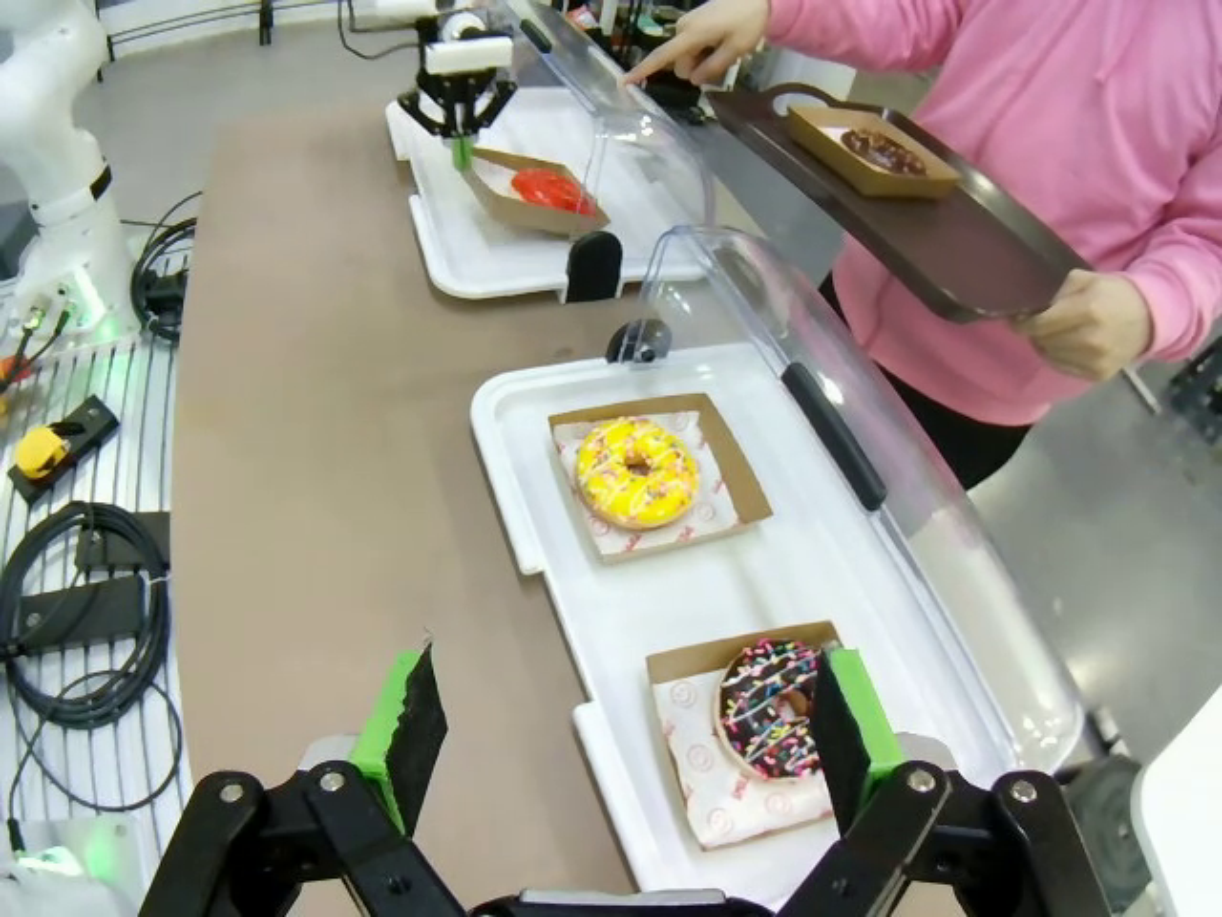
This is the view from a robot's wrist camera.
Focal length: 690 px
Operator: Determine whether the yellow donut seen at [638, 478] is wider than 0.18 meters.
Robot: no
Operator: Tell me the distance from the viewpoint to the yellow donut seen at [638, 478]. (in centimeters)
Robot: 51.0 centimeters
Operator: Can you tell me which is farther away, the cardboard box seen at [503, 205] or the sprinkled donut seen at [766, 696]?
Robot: the cardboard box
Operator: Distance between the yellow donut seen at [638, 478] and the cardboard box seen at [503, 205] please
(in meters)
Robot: 0.346 meters
